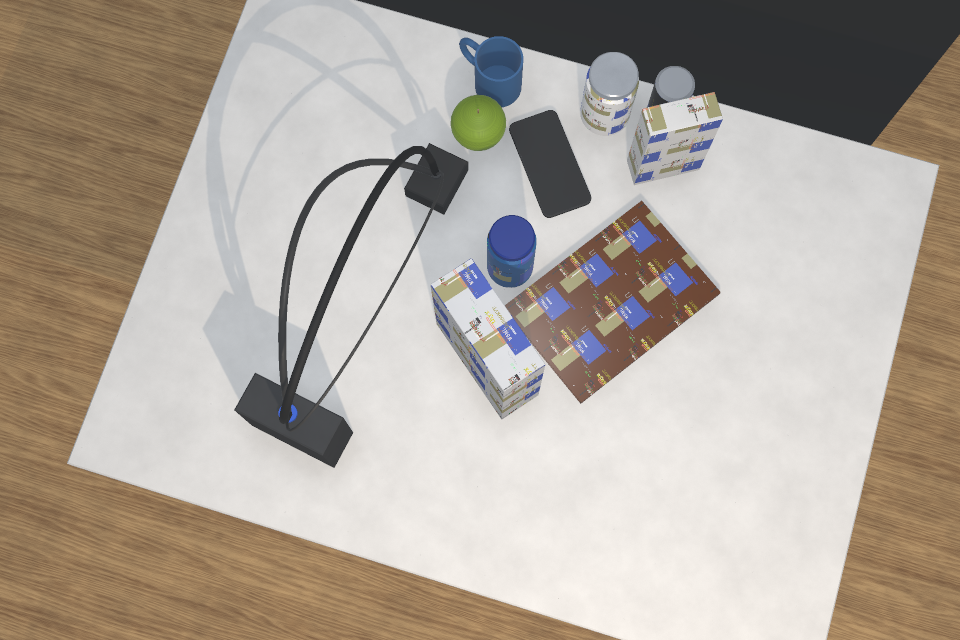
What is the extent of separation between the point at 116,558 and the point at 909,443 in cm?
148.9

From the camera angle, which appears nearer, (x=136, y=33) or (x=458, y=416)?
(x=458, y=416)

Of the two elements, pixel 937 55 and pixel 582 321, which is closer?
pixel 582 321

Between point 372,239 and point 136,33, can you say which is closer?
point 372,239

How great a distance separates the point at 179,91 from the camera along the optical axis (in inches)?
99.98

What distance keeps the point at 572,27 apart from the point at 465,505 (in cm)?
102.6

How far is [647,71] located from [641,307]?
80.7 centimetres

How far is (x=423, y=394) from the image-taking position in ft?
5.625

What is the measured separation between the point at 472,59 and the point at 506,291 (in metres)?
0.340

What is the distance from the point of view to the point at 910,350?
240.7cm

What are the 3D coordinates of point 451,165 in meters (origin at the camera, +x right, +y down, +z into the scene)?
(-0.040, -0.215, 1.754)

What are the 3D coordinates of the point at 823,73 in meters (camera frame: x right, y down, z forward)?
(0.598, -0.429, 2.194)

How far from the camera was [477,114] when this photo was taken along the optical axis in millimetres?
1734

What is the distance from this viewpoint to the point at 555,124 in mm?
1798

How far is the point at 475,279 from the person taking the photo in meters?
1.536

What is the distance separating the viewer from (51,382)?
2399 mm

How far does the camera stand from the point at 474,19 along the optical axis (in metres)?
2.402

